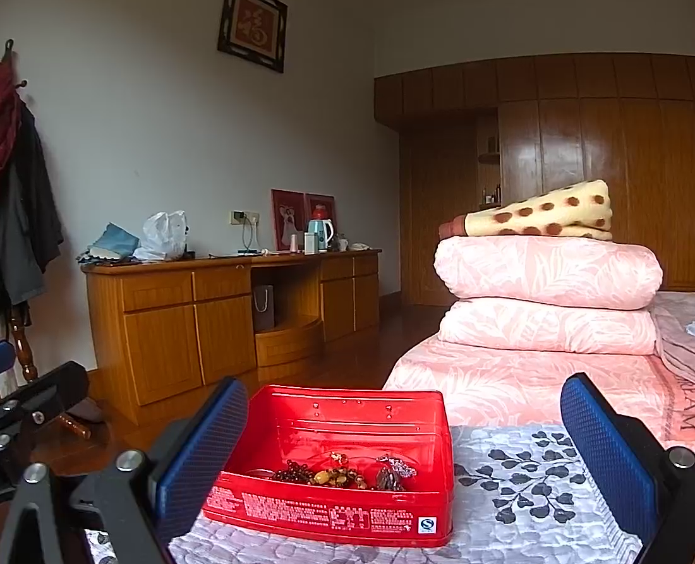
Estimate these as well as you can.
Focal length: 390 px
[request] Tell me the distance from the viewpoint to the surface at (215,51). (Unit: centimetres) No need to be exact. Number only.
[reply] 218
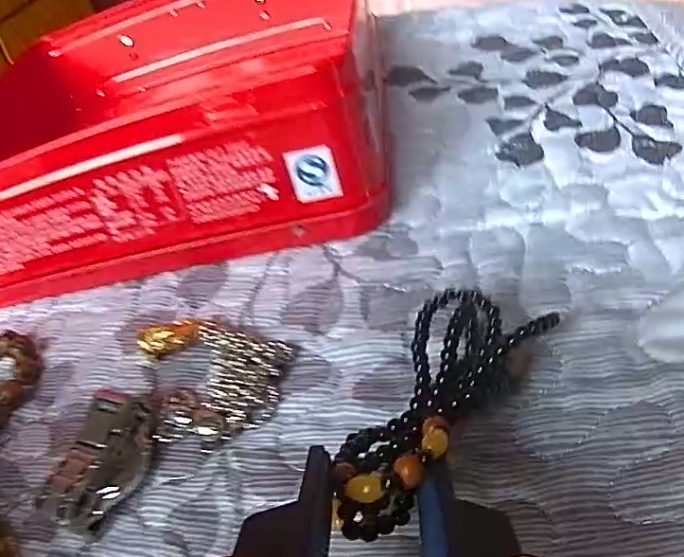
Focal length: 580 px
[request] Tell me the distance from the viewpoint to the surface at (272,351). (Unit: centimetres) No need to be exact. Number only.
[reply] 18
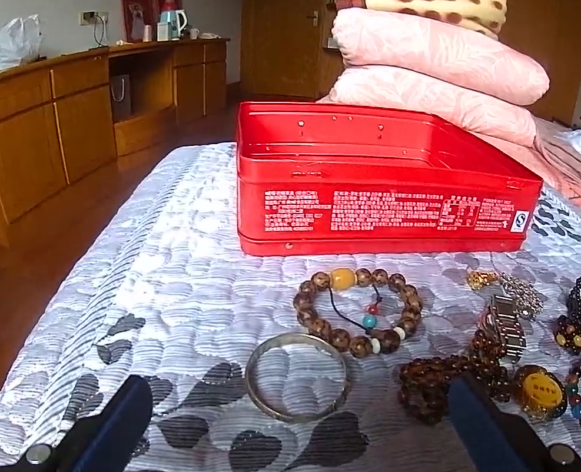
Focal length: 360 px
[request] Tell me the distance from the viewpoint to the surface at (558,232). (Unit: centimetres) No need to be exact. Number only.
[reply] 32
